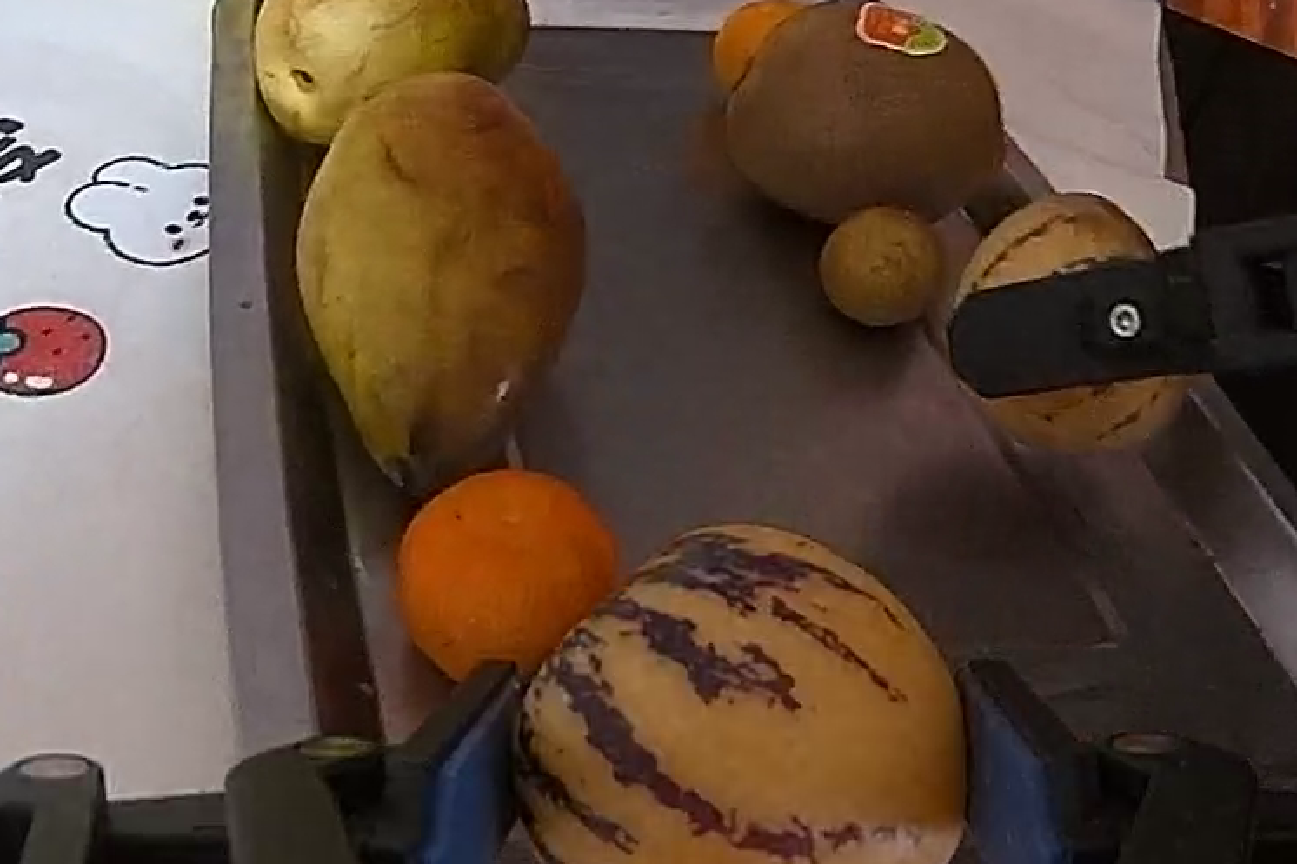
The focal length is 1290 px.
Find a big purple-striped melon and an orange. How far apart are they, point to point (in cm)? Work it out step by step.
Big purple-striped melon: at (741, 736), depth ~ 12.0 cm
Orange: at (503, 574), depth ~ 17.6 cm
Offset across the image ~ 3.4 cm
Depth offset = 17.6 - 12.0 = 5.6 cm
Distance = sqrt(offset across the image**2 + depth offset**2) = sqrt(3.4**2 + 5.6**2) = 6.6 cm
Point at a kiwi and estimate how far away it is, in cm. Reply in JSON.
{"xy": [864, 112], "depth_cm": 28.1}
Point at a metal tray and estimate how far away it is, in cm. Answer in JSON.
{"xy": [1282, 612], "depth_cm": 23.4}
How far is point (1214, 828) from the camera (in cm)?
8.4
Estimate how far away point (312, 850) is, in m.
0.082
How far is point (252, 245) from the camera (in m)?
0.232
